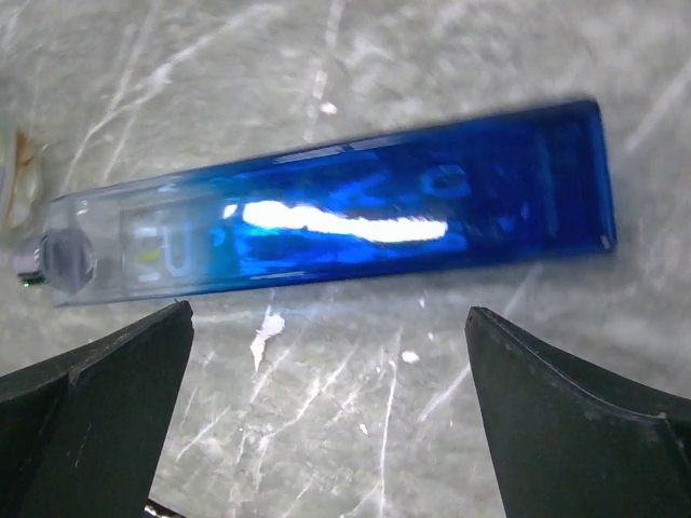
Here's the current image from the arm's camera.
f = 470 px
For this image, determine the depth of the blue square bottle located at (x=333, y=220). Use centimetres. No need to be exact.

20 centimetres

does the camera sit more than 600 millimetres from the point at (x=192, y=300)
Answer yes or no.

no

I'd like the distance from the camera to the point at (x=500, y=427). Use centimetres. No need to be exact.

12 centimetres

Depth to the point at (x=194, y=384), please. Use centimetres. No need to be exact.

28 centimetres

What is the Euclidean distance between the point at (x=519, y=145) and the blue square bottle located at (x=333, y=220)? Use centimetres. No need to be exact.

8 centimetres

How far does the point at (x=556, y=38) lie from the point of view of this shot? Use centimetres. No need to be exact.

23 centimetres

